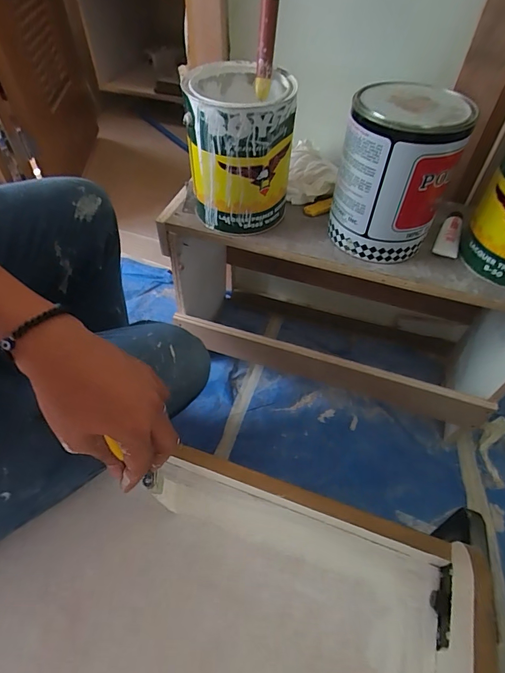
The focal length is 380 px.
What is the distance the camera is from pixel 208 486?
46.0 cm

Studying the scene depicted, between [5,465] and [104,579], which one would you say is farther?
[104,579]

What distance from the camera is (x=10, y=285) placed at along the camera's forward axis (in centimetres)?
30.5

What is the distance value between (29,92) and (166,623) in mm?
1467

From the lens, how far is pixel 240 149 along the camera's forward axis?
535 millimetres

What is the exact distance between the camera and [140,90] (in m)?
1.872

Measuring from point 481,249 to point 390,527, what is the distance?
42.2cm

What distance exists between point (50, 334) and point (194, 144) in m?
0.399

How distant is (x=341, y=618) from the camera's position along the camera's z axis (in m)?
0.377

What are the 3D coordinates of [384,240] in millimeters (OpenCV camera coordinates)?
(200, -146, 580)

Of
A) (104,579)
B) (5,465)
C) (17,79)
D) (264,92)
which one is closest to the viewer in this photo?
(5,465)

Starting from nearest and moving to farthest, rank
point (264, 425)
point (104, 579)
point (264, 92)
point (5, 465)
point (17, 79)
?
point (5, 465) < point (104, 579) < point (264, 92) < point (264, 425) < point (17, 79)

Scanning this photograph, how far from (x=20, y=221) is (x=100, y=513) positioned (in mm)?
377

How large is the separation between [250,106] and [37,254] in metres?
0.350

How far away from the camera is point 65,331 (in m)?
0.301

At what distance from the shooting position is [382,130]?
473mm

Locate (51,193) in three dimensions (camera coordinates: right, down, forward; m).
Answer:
(-0.283, -0.202, 0.538)

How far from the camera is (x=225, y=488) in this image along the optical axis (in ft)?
1.504

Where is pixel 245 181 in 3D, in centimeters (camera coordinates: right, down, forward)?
(-1.0, -23.3, 57.4)

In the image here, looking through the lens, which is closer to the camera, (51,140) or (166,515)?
(166,515)

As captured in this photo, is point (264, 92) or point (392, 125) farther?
point (264, 92)

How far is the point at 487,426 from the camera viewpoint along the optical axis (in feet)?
2.919

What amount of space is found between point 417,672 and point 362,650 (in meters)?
0.051
